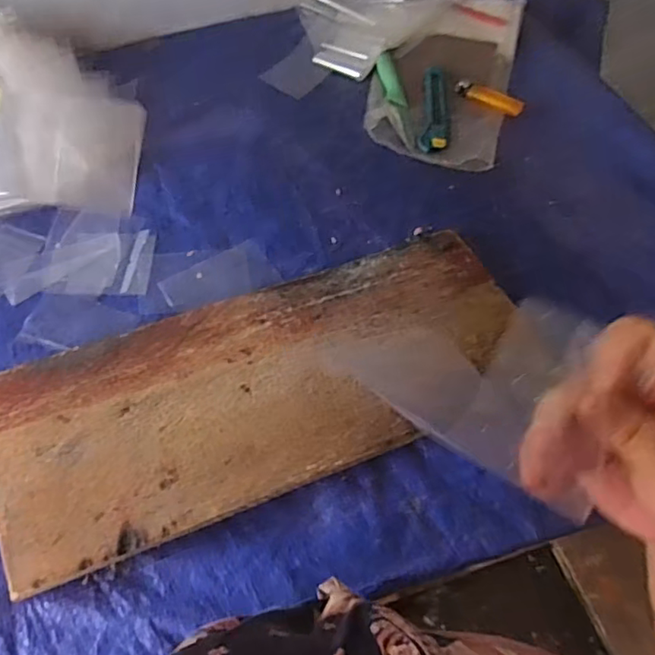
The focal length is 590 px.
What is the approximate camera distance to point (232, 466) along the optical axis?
0.47m

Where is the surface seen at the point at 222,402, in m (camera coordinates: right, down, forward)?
(-0.090, 0.063, 0.491)

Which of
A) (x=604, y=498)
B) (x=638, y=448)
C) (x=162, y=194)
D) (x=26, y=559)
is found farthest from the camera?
(x=162, y=194)

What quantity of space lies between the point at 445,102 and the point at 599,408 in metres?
0.56

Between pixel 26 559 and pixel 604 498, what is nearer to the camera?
pixel 604 498

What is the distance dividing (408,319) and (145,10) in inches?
20.03

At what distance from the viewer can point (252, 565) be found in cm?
44.8

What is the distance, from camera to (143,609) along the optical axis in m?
0.42

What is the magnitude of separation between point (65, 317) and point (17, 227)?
126mm

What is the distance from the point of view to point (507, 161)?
684 mm

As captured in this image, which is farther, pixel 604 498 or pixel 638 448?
pixel 604 498

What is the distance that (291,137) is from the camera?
685mm

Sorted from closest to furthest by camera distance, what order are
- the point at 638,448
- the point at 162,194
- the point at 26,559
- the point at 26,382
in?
the point at 638,448 → the point at 26,559 → the point at 26,382 → the point at 162,194

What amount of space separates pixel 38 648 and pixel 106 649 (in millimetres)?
49

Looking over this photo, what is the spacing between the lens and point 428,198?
666mm

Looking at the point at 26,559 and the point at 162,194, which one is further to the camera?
the point at 162,194

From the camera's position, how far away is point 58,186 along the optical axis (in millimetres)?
496

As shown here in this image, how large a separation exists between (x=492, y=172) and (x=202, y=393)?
0.41 m

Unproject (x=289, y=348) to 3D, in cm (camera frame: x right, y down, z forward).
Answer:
(-3.5, 1.8, 52.5)

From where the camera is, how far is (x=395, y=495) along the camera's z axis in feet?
1.63

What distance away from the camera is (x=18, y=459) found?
43.9 cm

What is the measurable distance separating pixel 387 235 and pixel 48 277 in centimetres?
35.1

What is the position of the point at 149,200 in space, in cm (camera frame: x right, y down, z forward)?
(-19.2, -13.7, 61.0)
